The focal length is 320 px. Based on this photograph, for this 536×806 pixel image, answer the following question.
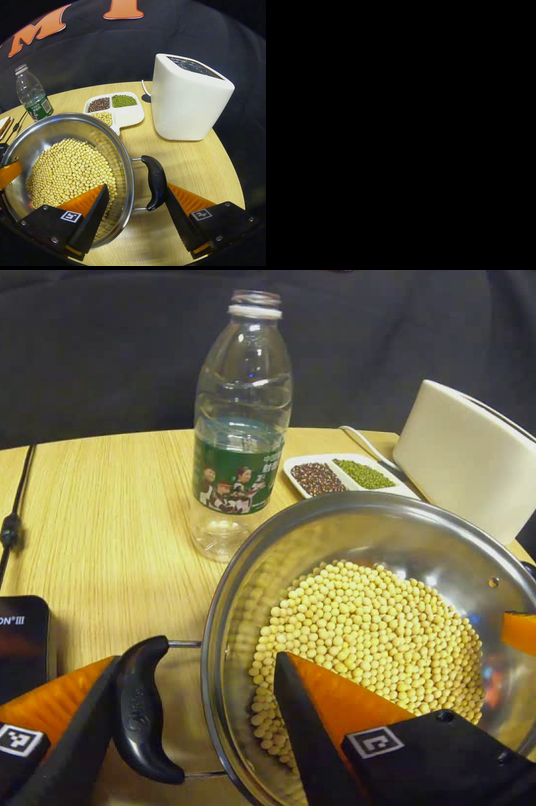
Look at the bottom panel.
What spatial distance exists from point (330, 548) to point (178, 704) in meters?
0.150

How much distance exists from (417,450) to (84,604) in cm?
41.0

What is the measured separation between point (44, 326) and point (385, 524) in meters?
0.464

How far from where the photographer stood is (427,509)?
21.1cm

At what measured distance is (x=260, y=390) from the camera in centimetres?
14.0

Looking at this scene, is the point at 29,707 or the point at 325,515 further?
the point at 325,515

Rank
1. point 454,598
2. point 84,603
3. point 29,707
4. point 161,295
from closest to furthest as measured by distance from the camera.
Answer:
point 29,707 → point 84,603 → point 454,598 → point 161,295

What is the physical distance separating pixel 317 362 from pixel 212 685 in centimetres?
48.7

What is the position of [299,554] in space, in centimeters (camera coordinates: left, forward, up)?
(-2.0, 19.9, -1.2)

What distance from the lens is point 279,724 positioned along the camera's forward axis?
0.144m

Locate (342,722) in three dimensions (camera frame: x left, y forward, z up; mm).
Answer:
(-28, 83, -66)

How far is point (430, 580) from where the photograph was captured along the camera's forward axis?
0.230m

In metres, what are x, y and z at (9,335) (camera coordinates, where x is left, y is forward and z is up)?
(0.315, 0.217, 0.308)

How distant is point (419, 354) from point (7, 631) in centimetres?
68.1

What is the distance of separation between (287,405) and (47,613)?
17.8 cm

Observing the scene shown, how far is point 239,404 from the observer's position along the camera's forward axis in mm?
143

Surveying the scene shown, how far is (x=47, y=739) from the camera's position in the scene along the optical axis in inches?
2.15

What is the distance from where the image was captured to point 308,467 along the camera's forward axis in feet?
1.146

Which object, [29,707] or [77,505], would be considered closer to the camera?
[29,707]

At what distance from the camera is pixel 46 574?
0.612 ft

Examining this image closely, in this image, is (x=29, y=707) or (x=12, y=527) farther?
(x=12, y=527)

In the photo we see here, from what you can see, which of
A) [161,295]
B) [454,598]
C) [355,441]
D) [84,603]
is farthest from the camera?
[355,441]

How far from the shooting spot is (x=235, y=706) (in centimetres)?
14.5
